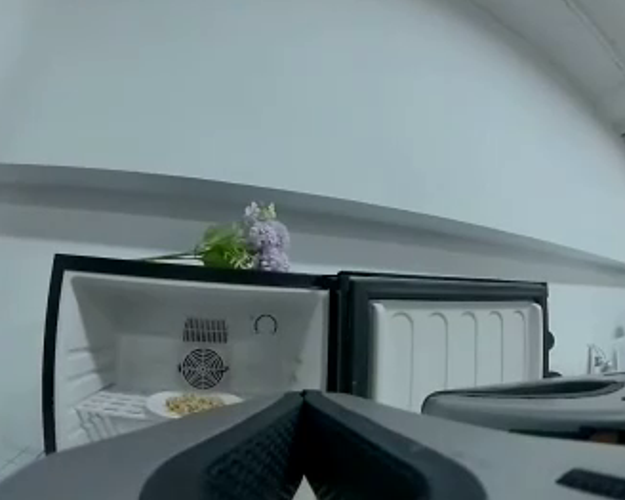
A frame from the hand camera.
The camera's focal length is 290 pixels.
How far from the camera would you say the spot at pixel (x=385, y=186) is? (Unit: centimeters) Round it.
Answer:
~79 centimetres
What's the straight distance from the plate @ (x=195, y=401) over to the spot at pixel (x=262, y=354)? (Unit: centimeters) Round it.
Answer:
~18 centimetres
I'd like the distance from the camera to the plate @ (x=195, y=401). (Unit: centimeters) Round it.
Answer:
~39 centimetres
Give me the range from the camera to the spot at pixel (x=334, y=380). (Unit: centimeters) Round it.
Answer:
~35 centimetres
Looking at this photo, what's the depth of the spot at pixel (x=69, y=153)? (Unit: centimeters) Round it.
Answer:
~51 centimetres
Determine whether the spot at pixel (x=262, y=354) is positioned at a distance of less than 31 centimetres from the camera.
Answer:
Nope
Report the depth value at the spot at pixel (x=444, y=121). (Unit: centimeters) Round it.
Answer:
~95 centimetres
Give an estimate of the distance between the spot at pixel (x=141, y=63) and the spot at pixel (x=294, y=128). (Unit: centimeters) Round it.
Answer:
~45 centimetres
